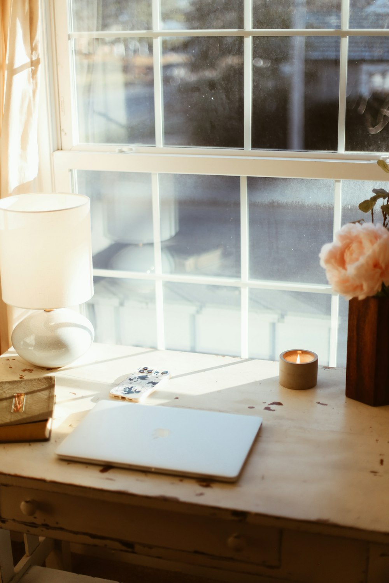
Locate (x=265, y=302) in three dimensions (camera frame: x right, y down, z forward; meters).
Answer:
(0.23, 0.04, 2.01)

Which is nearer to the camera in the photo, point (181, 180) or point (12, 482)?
point (12, 482)

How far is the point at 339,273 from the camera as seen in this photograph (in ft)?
4.43

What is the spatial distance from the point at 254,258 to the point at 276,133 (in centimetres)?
40

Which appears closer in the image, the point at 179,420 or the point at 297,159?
the point at 179,420

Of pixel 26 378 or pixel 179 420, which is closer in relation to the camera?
pixel 179 420

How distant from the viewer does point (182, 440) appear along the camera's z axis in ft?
4.29

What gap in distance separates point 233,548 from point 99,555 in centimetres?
109

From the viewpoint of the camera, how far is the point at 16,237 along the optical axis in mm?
1535

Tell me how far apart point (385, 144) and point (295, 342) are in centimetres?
68

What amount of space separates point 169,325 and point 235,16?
1011 millimetres

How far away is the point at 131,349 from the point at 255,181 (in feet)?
2.11

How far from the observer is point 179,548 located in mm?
1198

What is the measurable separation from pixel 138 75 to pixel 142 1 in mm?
214

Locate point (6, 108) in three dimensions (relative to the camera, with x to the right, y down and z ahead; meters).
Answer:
(-0.55, -0.53, 1.78)

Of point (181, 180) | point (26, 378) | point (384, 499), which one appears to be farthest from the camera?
point (181, 180)

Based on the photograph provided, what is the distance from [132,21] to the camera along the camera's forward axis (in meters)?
1.87

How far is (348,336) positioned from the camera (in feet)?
4.84

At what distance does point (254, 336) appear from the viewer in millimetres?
2049

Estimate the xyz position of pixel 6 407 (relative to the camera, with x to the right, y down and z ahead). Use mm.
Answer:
(-437, 269, 1412)

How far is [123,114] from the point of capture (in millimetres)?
1956

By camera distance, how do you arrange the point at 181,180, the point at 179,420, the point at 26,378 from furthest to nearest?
the point at 181,180
the point at 26,378
the point at 179,420

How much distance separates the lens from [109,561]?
6.79 feet
